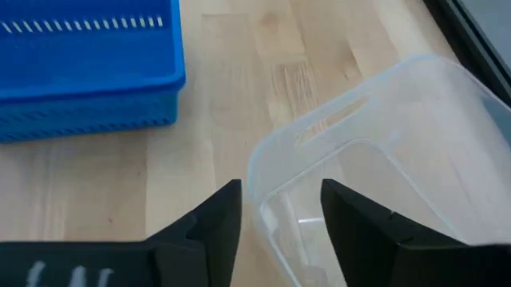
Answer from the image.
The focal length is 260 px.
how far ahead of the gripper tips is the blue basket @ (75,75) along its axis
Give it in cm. 11 cm
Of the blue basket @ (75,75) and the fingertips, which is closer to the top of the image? The blue basket @ (75,75)
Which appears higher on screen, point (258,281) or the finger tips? The finger tips
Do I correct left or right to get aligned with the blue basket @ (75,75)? Left
